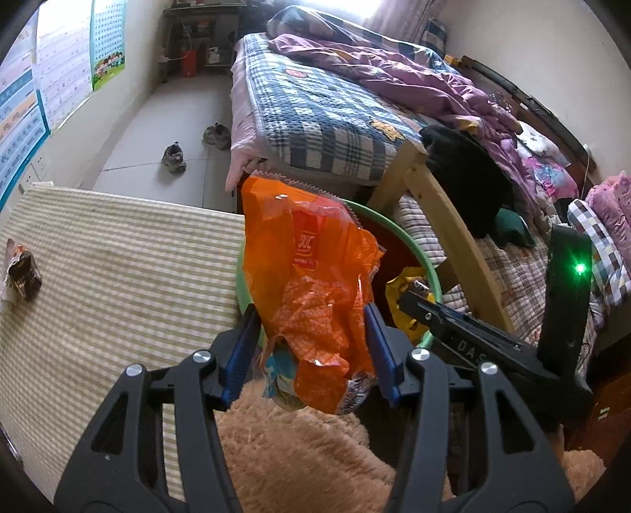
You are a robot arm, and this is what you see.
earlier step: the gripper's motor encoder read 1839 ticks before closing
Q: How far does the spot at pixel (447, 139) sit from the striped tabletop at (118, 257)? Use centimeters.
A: Roughly 62.7 cm.
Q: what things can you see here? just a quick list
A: gripper, orange bag, green-rimmed bin, table, bed, shoes, wall posters
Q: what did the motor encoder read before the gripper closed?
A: 1839 ticks
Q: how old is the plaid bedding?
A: can't tell from a photo
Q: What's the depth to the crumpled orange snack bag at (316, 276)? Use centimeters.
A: Roughly 11.1 cm.
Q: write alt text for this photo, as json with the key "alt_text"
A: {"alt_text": "a black gripper holds a crumpled orange bag over a green-rimmed bin, next to a checked table and an unmade bed"}
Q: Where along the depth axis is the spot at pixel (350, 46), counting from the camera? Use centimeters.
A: Roughly 99.2 cm.
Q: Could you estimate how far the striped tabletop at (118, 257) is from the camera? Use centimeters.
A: Roughly 22.5 cm.
